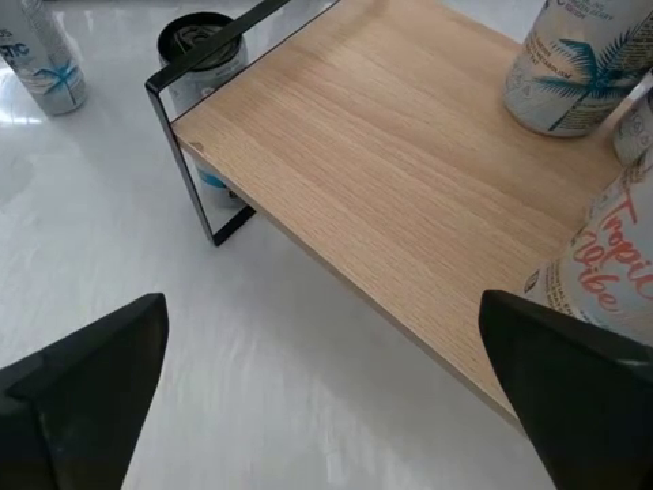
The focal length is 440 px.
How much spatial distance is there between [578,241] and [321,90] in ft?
0.544

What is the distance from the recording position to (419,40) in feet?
0.948

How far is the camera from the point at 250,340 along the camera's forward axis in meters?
0.348

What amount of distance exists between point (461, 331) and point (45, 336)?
323 mm

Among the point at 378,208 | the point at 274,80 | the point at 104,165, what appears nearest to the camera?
the point at 378,208

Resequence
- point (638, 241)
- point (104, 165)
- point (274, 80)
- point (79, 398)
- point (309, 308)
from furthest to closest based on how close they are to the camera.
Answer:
1. point (104, 165)
2. point (309, 308)
3. point (274, 80)
4. point (638, 241)
5. point (79, 398)

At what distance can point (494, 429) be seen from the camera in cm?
33.1

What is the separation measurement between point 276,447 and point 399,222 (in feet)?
0.636

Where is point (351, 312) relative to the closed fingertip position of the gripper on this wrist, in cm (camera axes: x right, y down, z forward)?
(2.1, 3.6, 25.4)

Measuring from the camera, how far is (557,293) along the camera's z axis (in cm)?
17.5

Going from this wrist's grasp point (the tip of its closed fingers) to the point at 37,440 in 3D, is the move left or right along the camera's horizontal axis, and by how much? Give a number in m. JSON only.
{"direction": "left", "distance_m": 0.038}

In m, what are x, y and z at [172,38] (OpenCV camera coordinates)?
(-0.099, -0.133, 0.272)

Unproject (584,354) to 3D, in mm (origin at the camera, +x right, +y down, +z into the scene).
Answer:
(44, 19, 79)

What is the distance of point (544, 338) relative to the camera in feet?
0.290

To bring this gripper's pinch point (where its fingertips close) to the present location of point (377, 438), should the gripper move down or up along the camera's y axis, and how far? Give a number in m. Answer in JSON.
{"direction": "down", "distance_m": 0.122}

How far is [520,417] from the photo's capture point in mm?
97

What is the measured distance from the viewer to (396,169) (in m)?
0.242

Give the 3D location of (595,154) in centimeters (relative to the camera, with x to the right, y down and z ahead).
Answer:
(14.4, -4.9, 25.2)

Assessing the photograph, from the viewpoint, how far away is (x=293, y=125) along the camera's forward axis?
0.830ft

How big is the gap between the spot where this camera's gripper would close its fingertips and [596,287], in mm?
97

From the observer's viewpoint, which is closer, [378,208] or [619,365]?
[619,365]

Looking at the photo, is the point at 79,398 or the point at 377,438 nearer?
the point at 79,398

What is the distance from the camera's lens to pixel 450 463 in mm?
319

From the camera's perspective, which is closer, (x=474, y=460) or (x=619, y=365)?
(x=619, y=365)

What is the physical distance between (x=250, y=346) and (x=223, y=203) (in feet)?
0.412

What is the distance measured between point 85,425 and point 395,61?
10.58 inches

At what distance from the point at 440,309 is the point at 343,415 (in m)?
0.159
